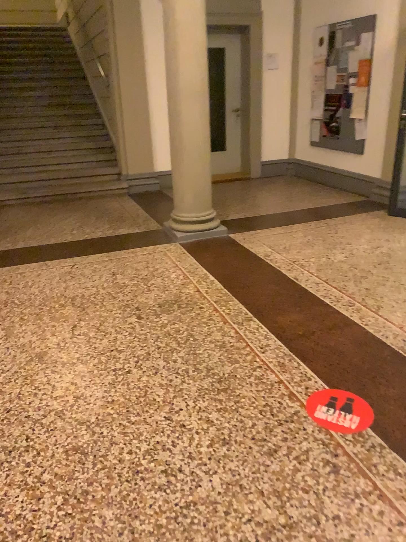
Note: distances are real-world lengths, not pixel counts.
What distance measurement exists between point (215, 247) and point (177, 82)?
1510 millimetres

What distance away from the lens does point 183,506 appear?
1.61 meters

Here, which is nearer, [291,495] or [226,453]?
[291,495]

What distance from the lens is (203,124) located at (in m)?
4.14

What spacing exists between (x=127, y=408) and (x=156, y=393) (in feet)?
0.55

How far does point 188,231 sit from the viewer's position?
14.3 ft

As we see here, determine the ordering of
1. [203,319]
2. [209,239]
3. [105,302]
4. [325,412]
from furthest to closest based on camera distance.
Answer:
1. [209,239]
2. [105,302]
3. [203,319]
4. [325,412]

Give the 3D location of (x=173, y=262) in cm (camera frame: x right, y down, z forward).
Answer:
(-24, -2, 380)

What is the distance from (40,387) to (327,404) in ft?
4.62

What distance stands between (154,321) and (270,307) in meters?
0.78

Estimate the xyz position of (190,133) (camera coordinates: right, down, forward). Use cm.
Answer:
(-11, -121, 411)

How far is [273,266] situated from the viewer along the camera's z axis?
12.0 feet

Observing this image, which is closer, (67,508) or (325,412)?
(67,508)

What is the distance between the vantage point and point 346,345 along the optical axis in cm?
254

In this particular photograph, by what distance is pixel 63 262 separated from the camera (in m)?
3.88

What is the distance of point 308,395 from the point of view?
213 centimetres

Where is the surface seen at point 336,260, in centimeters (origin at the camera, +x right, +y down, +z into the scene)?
(111, -4, 372)

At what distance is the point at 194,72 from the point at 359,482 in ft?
11.3

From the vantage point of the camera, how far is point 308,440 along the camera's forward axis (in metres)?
1.88

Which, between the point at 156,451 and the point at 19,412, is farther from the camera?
the point at 19,412

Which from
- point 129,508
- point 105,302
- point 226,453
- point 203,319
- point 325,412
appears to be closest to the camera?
point 129,508

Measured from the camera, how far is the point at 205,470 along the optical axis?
5.73ft

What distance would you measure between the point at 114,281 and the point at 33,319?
28.7 inches
